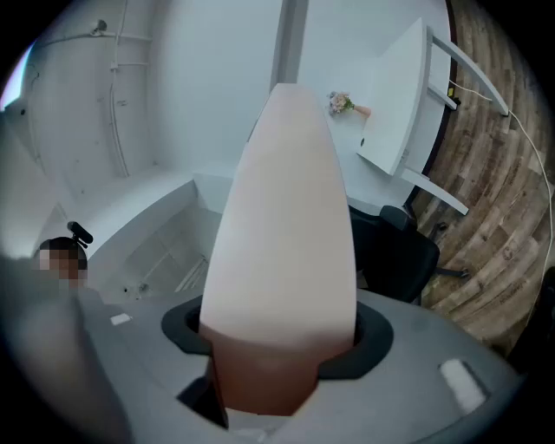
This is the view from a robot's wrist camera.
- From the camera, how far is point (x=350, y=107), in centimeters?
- Maybe 66.9 cm.
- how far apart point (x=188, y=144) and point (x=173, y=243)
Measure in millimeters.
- My estimate is 1857 mm.
